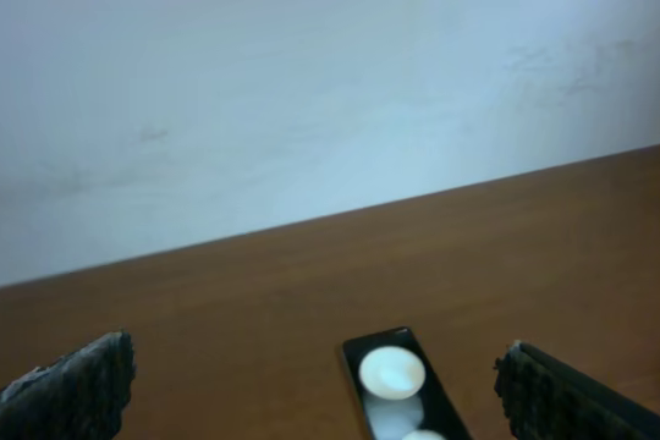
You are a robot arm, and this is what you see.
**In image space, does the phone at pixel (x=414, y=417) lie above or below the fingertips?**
The phone at pixel (x=414, y=417) appears below the fingertips in the picture.

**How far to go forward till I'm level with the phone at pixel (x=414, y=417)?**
14.1 cm or so.

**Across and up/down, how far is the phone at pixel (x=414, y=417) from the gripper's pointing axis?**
The gripper should go 7.2 cm right and 20.5 cm down.

